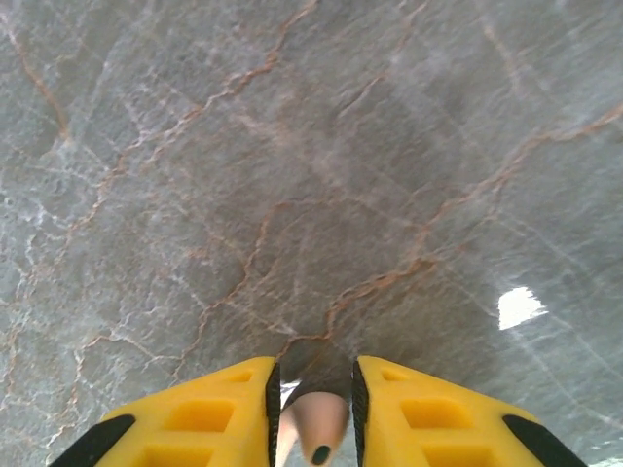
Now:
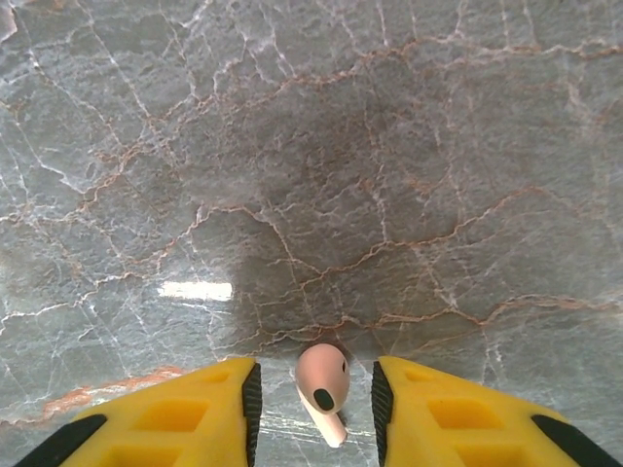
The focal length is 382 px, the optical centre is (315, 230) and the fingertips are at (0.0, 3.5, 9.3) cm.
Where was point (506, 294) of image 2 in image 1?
[325, 301]
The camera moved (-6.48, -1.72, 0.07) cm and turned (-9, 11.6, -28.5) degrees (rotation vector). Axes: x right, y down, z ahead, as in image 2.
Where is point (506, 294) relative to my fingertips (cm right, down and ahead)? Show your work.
Match in image 1: (325, 301)
Lens distortion: small
Corrected for the turn = (325, 301) rotated by (9, -11.6, 28.5) degrees = (230, 220)
Shift in x = 230 - 506 = -276 px
Pixels from centre = 230 - 315 = -85 px
Depth = (focal length * move right - pixels from centre * move ahead) / shift = (382 * (-6.48) - (-85) * 0.07) / (-276) = (-2475.36 - (-5.95)) / (-276) = -2469.41 / (-276) = 8.9 cm
Right of the camera = (x - centre x) * depth / focal length = (506 - 315) * 8.9 / 382 = 4.5 cm
Down from the camera = (y - centre y) * depth / focal length = (294 - 230) * 8.9 / 382 = 1.5 cm
From the fingertips = (right, down, depth) - fingertips = (4.5, 1.5, 8.9) - (0.0, 3.5, 9.3) = (4.5, -2.0, -0.4) cm
Between the fingers? no
